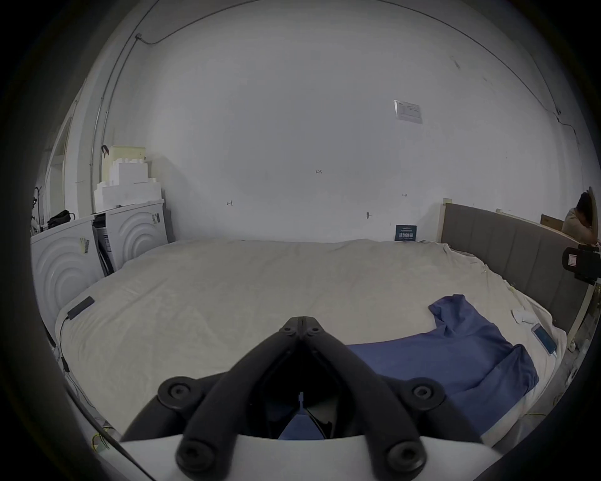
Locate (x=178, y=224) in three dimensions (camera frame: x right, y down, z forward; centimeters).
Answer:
(-105.7, -14.5, 130.0)

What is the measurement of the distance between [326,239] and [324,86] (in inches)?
43.38

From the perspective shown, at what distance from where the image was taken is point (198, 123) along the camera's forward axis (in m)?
1.054

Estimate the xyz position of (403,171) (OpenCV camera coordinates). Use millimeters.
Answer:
(713, -485, 1036)

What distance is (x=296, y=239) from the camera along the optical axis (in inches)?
48.67

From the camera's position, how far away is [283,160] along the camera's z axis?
3.609 ft

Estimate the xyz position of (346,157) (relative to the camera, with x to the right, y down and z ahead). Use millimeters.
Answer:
(295, -549, 1058)

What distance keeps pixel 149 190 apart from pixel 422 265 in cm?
185.0

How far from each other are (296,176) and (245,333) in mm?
993

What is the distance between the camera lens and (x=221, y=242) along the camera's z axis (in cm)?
113.6

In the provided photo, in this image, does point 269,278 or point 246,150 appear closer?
point 269,278

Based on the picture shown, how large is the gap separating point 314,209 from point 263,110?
807 millimetres

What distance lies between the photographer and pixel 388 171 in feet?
3.452

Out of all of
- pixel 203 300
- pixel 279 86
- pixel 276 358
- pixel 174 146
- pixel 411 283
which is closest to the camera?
pixel 276 358

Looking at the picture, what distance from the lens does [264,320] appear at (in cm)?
43.9

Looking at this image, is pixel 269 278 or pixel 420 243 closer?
pixel 269 278

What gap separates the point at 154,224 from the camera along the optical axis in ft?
3.453

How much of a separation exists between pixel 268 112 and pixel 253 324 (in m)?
1.260

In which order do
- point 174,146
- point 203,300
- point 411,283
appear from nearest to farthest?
point 203,300 < point 411,283 < point 174,146

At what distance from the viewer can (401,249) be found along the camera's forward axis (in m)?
0.937

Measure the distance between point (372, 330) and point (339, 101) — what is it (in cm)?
130.1

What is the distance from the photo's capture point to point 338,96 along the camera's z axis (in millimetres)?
933

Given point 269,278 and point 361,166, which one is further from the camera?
point 361,166
